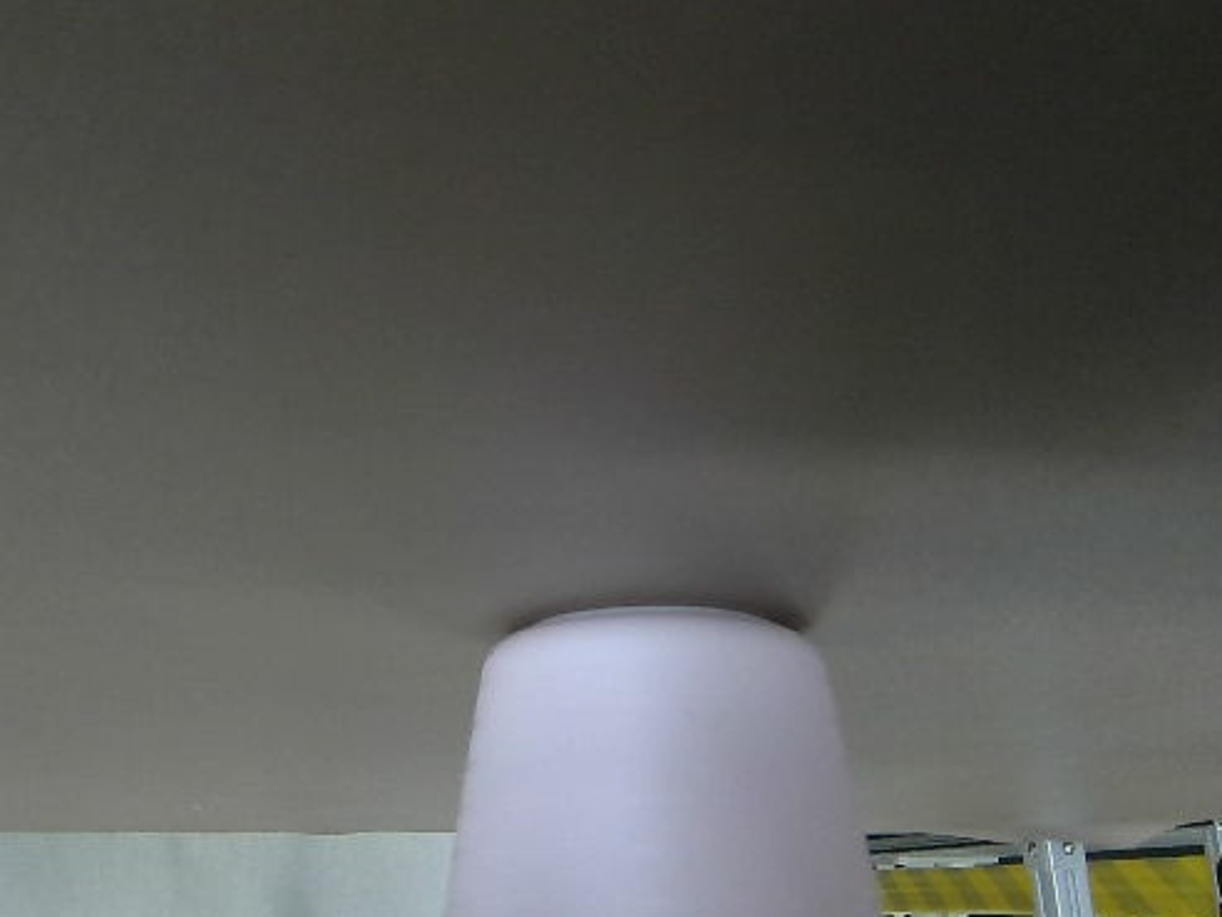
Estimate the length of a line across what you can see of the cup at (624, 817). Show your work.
Real size ~ 6.0 cm
Endpoints: (460, 817), (855, 817)
Apparent size = 855 - 460 = 395 px
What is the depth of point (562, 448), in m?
0.117
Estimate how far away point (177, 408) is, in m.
0.107
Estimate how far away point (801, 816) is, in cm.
16.3
